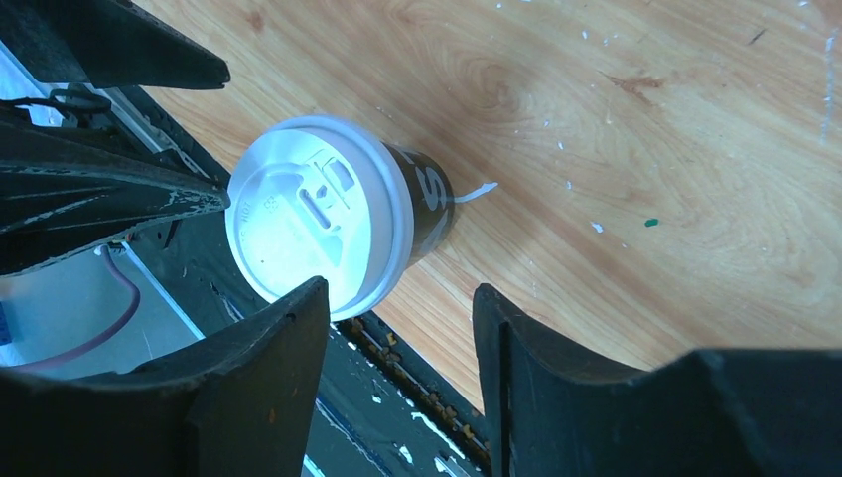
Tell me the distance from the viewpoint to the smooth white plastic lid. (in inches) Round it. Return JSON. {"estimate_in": 7}
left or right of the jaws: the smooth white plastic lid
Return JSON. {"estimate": "left"}
